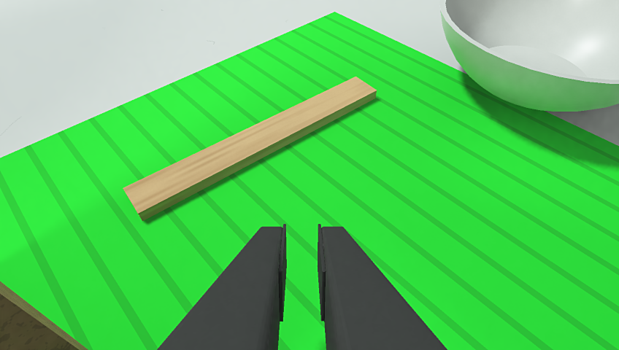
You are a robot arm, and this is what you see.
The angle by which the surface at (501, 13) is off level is 54°.
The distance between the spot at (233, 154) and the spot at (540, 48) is 200 millimeters.
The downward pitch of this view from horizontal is 48°.
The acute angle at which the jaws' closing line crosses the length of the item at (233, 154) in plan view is 38°.
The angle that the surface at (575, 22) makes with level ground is 54°.
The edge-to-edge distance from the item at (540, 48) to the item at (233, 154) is 43 millimeters.
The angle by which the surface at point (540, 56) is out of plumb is 89°.
